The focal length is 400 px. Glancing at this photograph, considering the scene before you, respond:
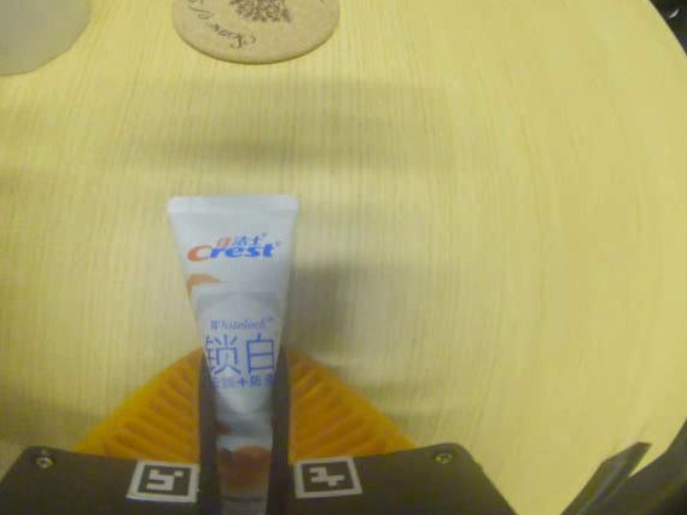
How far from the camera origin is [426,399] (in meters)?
0.173

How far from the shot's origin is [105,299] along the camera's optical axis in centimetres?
14.8

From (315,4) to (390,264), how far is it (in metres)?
0.166

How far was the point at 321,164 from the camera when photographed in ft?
0.563

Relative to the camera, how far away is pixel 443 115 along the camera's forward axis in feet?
0.612

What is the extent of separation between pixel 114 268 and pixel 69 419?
0.305ft

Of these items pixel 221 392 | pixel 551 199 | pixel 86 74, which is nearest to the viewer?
pixel 221 392

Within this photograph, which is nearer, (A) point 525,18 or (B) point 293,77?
(B) point 293,77

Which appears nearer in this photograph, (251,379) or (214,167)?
(251,379)

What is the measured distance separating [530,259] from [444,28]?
0.524 feet

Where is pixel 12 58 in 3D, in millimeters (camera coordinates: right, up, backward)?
(-171, 118, -122)

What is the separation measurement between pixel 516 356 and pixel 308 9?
23.9 cm

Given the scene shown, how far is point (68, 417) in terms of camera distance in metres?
0.139

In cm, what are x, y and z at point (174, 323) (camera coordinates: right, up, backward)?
(-7.1, -3.5, -15.4)

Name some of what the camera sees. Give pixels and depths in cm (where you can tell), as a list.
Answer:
- coaster (255, 10): 16.7 cm
- white toothpaste tube (233, 278)

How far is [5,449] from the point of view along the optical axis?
12.8 cm

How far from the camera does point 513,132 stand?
19.5 cm

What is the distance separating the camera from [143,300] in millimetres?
152
